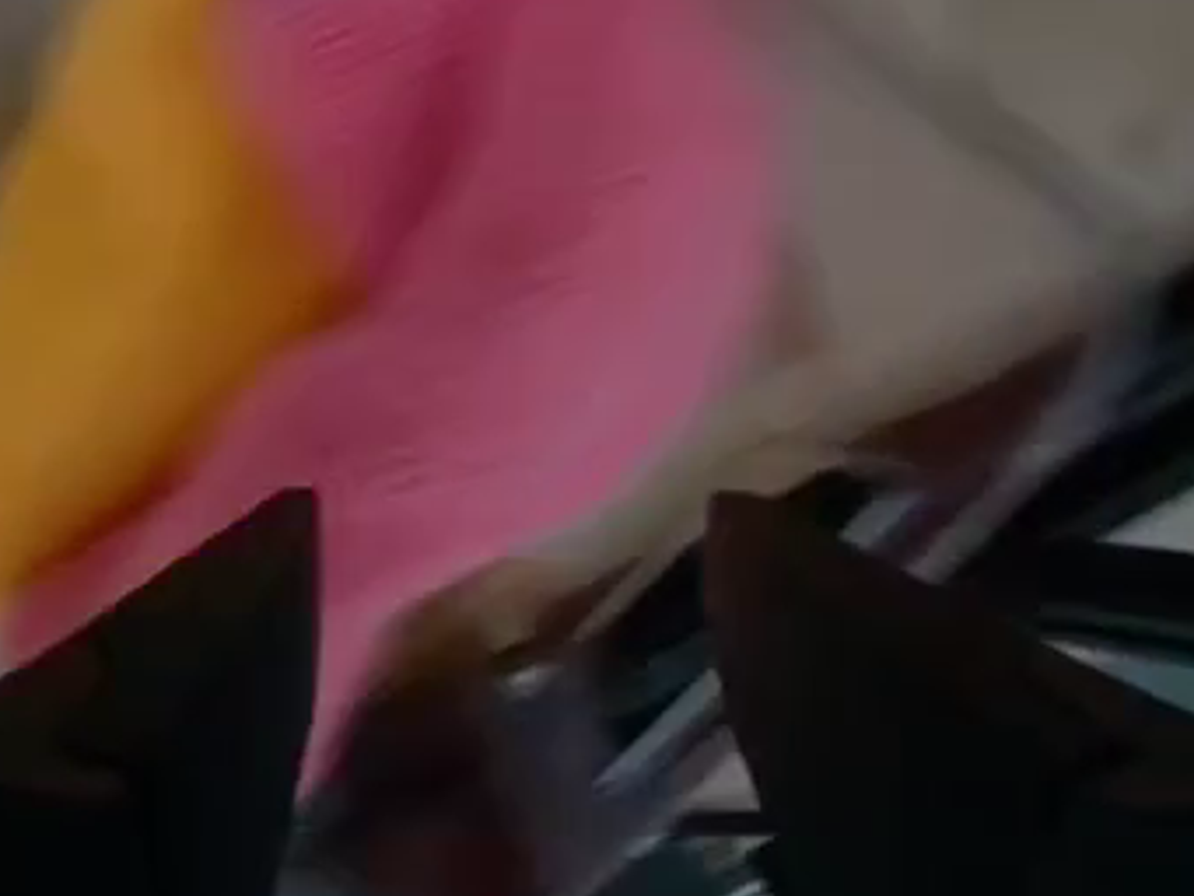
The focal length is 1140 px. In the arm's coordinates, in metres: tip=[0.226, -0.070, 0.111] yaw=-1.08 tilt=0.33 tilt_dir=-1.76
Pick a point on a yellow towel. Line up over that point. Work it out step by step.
Yellow towel: at (138, 274)
Spot straight below the gripper: (359, 204)
Offset right in the picture: about -0.035 m
Offset up in the picture: about -0.008 m
Picture right, in the arm's axes = (cos(yaw), sin(yaw)) = (cos(-1.08), sin(-1.08)) = (0.471, -0.882)
Picture up, in the arm's axes = (-sin(yaw), cos(yaw)) = (0.882, 0.471)
Move = offset right * picture right + offset up * picture up = -0.035 * (0.471, -0.882) + (-0.008) * (0.882, 0.471) = (-0.024, 0.027) m
New position = tip + move = (0.226, -0.070) + (-0.024, 0.027) = (0.202, -0.043) m
Length of the move = sqrt((-0.024)^2 + 0.027^2) = 0.036 m
Lined up to begin with (within 0.02 m)? 0.036 >= 0.02, so no
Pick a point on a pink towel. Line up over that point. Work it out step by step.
Pink towel: at (498, 82)
Spot straight below the gripper: (359, 204)
Offset right in the picture: about 0.022 m
Offset up in the picture: about 0.018 m
Picture right, in the arm's axes = (cos(yaw), sin(yaw)) = (cos(-1.08), sin(-1.08)) = (0.471, -0.882)
Picture up, in the arm's axes = (-sin(yaw), cos(yaw)) = (0.882, 0.471)
Move = offset right * picture right + offset up * picture up = 0.022 * (0.471, -0.882) + 0.018 * (0.882, 0.471) = (0.026, -0.011) m
New position = tip + move = (0.226, -0.070) + (0.026, -0.011) = (0.252, -0.081) m
Length of the move = sqrt(0.026^2 + (-0.011)^2) = 0.028 m
Lined up to begin with (within 0.02 m)? 0.028 >= 0.02, so no
